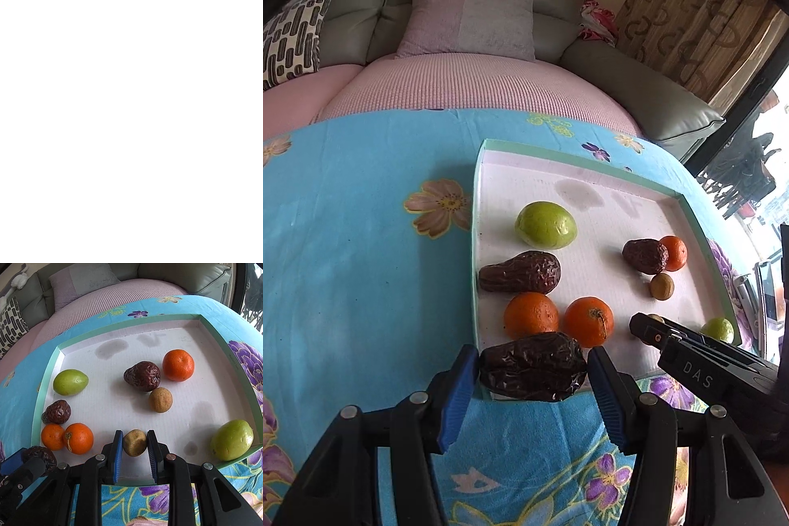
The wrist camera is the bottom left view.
Q1. Give me the range from the camera to the point at (100, 466).
A1. 7.1 centimetres.

Q2. How far is the point at (98, 330) beyond the point at (80, 414) as seen from the camera?
A2. 4.2 centimetres.

Q3. How far away does the small tan round fruit at (135, 445) sit from the point where this was shot?
A3. 10.7 centimetres.

Q4. From the camera, how far is the point at (177, 451)?
A4. 11.4 centimetres.

Q5. Estimate the distance that separates the small tan round fruit at (135, 445) and the point at (177, 451).
A5. 4.8 centimetres.

Q6. Answer this for the image: the point at (32, 411) closer to the camera than the point at (167, 398)?
A6. Nope.

Q7. Need depth of the point at (45, 465) from the camera.
A7. 9.1 centimetres.

